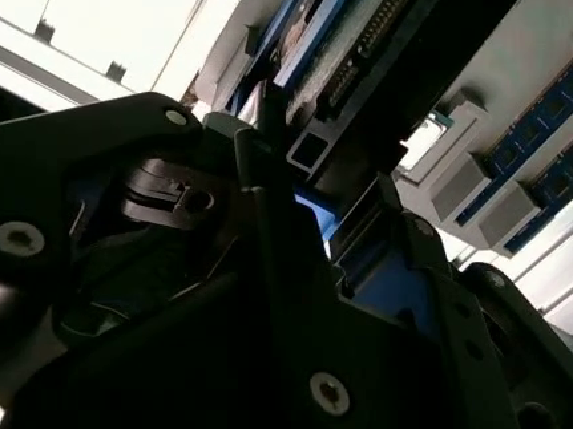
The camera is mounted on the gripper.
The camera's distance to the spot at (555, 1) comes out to 24.6 cm.
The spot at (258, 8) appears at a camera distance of 24.9 cm.
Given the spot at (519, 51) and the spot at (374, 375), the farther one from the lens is the spot at (519, 51).
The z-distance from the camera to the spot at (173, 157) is 10.5 cm.
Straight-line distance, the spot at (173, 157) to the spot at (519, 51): 21.9 cm.
